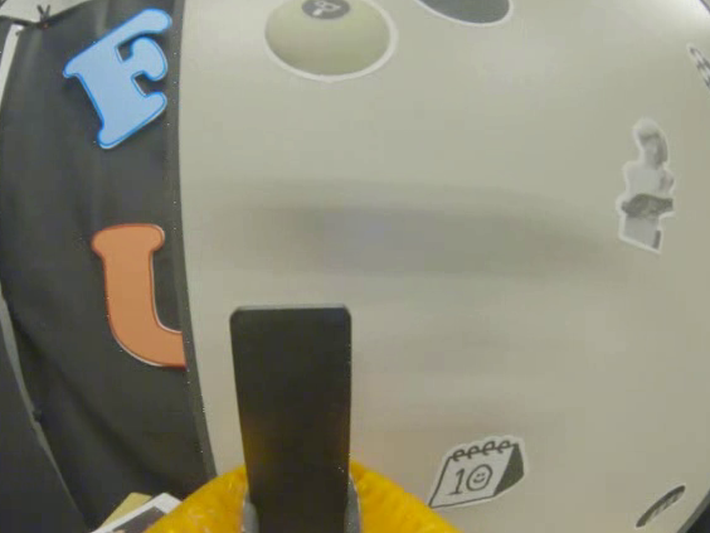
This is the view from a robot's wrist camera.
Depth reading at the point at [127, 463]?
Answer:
629 millimeters.
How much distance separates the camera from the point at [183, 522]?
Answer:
86 millimeters.
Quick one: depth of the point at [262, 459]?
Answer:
106 millimeters.
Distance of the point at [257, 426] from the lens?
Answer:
106 millimeters.
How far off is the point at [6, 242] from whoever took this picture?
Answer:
583 millimeters.
